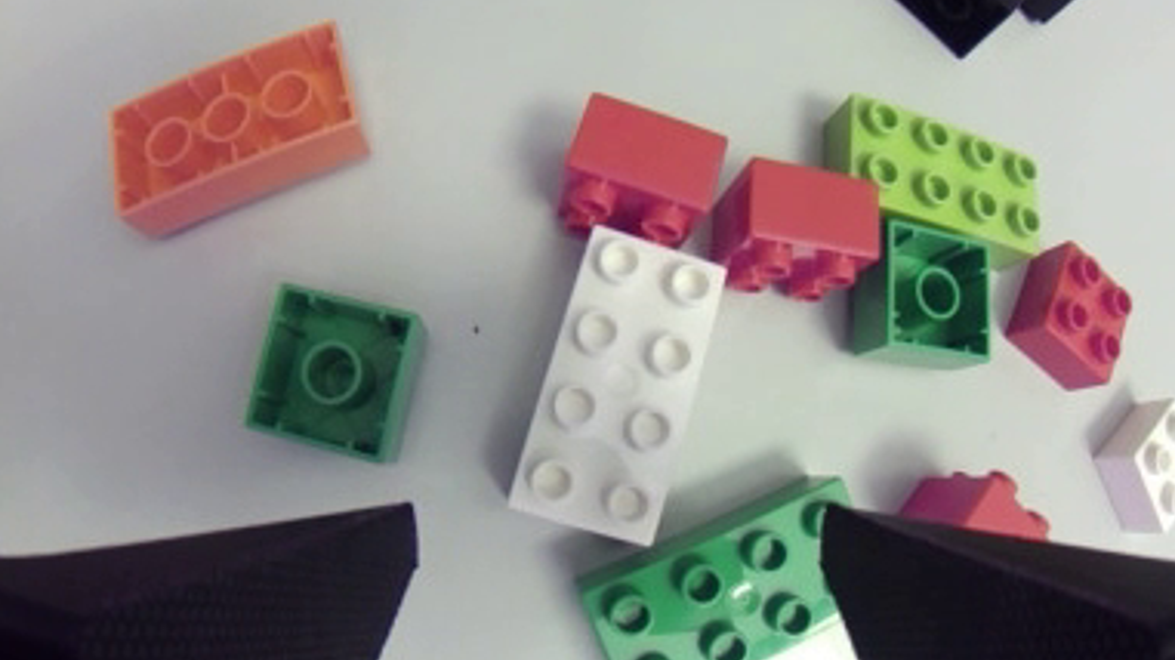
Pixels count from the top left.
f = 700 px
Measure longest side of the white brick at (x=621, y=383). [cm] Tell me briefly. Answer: Roughly 6.3 cm at its longest.
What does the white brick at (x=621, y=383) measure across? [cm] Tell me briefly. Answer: I'd estimate 3.0 cm.
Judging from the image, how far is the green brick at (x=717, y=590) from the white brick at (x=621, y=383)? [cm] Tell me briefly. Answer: My estimate is 4.8 cm.
